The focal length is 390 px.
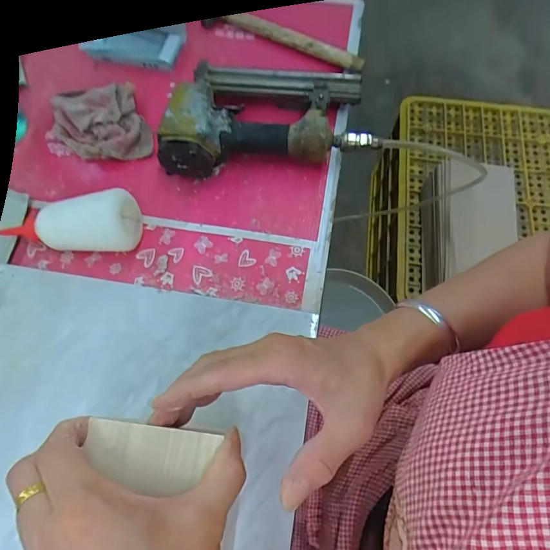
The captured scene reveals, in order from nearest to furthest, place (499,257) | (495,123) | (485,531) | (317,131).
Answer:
1. (485,531)
2. (499,257)
3. (317,131)
4. (495,123)

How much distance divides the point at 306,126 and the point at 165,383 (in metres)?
0.31

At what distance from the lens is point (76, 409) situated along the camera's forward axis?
0.36 meters

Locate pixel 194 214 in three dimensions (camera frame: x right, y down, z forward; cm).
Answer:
(-9.4, -7.0, 45.1)

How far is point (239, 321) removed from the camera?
1.306 ft

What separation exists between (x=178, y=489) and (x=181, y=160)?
1.086 ft

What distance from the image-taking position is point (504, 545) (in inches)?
6.37

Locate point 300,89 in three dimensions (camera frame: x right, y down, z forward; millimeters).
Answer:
(32, -234, 490)

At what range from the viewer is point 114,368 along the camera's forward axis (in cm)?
38.1

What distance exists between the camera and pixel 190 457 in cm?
24.3

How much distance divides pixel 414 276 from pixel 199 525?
2.380 feet

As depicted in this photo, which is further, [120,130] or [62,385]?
[120,130]

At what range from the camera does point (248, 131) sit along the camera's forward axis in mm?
444

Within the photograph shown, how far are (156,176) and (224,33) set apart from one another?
0.26 m

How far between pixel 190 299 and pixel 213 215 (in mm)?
107

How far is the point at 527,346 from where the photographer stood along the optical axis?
0.20 m

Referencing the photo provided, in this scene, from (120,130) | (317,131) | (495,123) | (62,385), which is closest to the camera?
(62,385)

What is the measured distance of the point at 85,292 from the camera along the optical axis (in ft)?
1.34

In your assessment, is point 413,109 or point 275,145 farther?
point 413,109

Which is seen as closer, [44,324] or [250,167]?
[44,324]

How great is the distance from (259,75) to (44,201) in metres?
0.30

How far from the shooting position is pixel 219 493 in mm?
217

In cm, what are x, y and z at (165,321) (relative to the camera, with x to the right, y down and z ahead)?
(-11.1, 4.7, 39.6)
